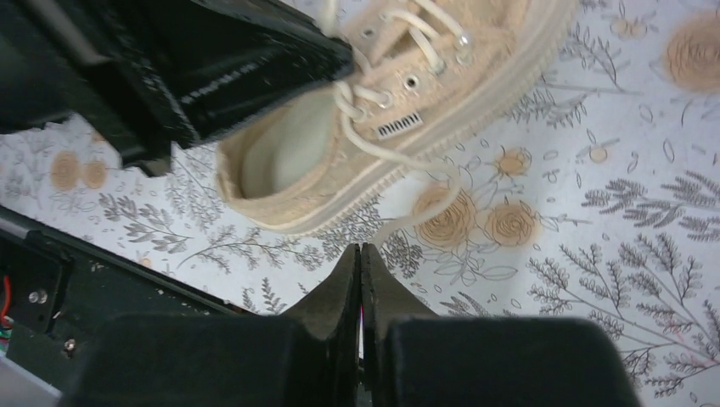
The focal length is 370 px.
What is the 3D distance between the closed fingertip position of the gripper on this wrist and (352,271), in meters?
0.04

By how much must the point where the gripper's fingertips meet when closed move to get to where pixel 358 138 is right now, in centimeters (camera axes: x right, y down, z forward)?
(-0.2, -5.3, 3.6)

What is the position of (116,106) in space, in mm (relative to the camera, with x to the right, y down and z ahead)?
(-88, -36, 130)

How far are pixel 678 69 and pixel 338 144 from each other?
7.81 inches

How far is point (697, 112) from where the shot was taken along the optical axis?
203 millimetres

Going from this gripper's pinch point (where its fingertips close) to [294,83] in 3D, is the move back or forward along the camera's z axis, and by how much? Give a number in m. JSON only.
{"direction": "forward", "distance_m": 0.019}

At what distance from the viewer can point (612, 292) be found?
0.21 meters

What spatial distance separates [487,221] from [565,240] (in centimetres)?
4.5

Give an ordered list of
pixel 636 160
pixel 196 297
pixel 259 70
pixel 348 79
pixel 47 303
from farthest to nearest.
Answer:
pixel 47 303 > pixel 196 297 > pixel 636 160 > pixel 348 79 > pixel 259 70

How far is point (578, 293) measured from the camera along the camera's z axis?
215mm

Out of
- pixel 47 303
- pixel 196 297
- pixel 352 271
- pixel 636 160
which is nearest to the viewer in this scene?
pixel 352 271

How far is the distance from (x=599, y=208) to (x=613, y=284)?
4.5 cm

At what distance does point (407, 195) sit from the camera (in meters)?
0.25

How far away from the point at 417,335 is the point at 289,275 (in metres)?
0.25

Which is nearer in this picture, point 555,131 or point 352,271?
point 352,271

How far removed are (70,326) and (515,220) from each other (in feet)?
1.26

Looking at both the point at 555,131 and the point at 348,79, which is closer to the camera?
the point at 348,79

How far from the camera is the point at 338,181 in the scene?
204mm

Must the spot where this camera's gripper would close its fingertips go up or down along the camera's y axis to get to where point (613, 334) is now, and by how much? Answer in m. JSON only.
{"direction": "down", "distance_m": 0.054}

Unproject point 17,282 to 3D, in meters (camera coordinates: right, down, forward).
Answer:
(-0.329, 0.072, 0.346)

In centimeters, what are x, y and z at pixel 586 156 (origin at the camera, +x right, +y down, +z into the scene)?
(13.3, -3.1, 21.8)

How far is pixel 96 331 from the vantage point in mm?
321

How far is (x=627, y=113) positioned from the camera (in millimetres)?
213

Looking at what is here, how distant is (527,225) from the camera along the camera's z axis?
0.23 meters

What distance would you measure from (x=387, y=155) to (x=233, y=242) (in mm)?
158

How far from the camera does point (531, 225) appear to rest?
0.737 ft

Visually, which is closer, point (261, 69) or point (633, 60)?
point (261, 69)
